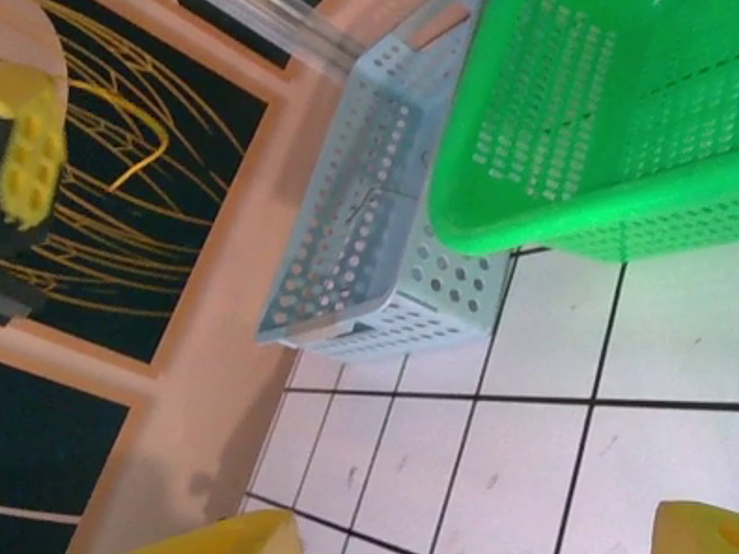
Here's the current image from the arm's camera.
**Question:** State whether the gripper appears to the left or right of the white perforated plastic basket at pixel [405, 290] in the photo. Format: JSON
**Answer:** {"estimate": "right"}

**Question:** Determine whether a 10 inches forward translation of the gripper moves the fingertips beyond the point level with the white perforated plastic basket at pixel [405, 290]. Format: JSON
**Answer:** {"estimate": false}

